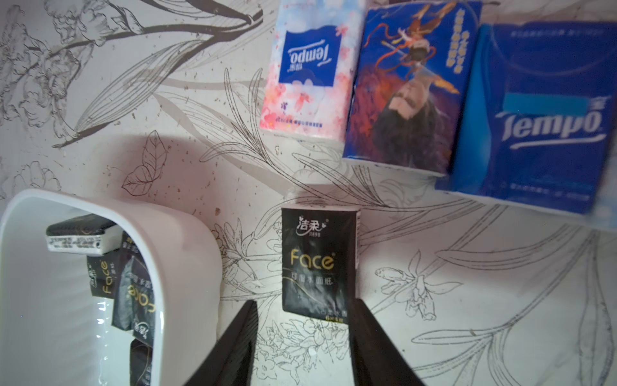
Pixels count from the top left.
Looking through the back of a transparency of this image, is the blue Tempo packet at column 538, row 117 on the right or left of the black packet at column 320, row 229? left
Would the horizontal pixel coordinate of the centre be larger than that of the blue Tempo packet at column 538, row 117? no
